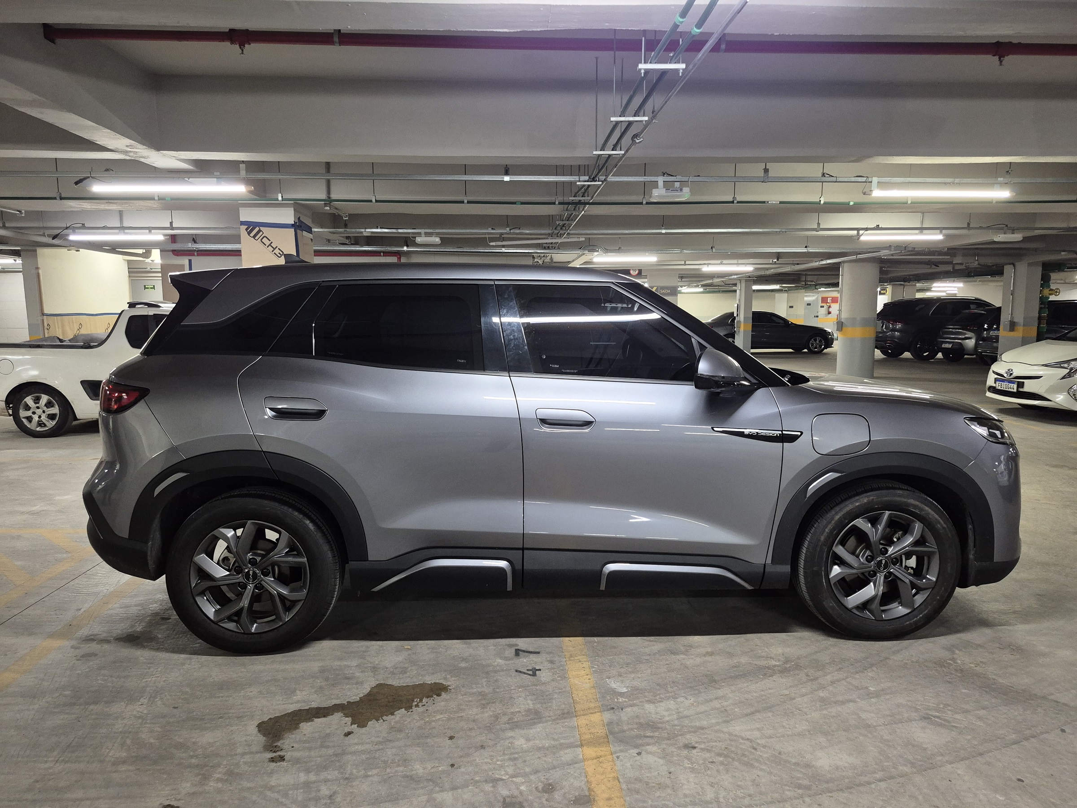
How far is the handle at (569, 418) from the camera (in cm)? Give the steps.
Endpoints: (536, 417), (594, 420)
Real size ≈ 23.5 cm
Size in the image = sqrt((594 - 536)^2 + (420 - 417)^2) = 58 px
Focal length ≈ 720 px
Distance = focal length * real size / size in the image = 720 * 23.5 / 58 = 291.7 cm
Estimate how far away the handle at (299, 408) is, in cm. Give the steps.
Endpoints: (265, 406), (327, 409)
Real size ≈ 24.6 cm
Size in the image = sqrt((327 - 265)^2 + (409 - 406)^2) = 62 px
Distance = focal length * real size / size in the image = 720 * 24.6 / 62 = 285.7 cm
